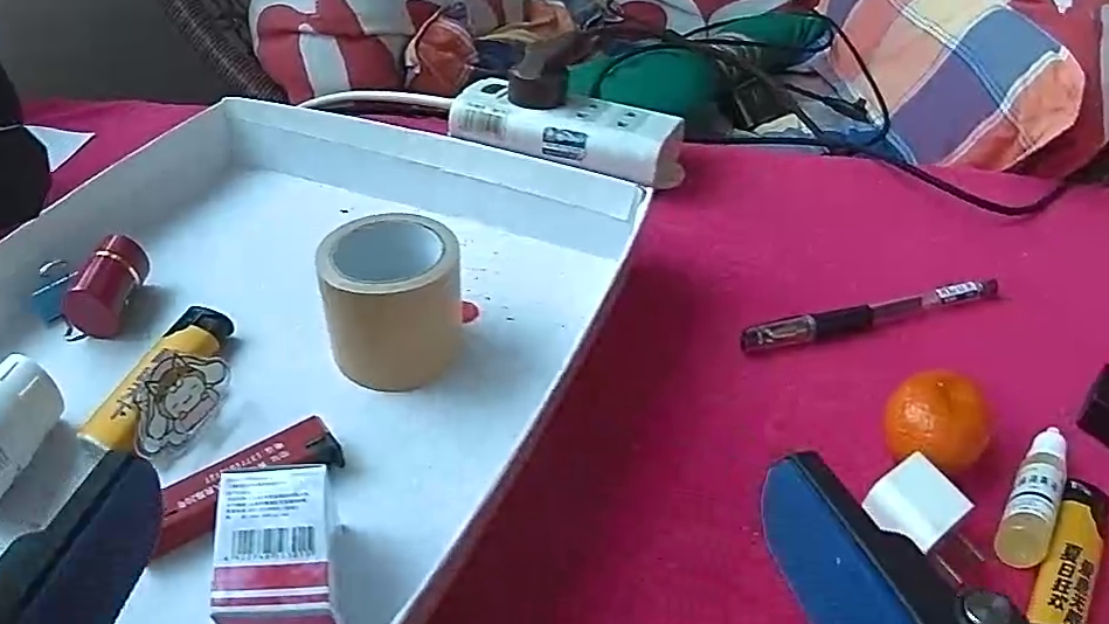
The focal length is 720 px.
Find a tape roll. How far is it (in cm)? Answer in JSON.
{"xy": [392, 317], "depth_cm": 24.3}
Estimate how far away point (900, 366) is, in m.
0.252
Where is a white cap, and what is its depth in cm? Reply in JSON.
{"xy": [917, 498], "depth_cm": 17.6}
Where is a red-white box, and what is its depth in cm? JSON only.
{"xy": [277, 560], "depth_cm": 17.1}
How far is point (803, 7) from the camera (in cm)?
66.6
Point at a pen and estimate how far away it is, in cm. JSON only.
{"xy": [867, 317], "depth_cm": 26.8}
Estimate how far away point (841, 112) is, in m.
0.483
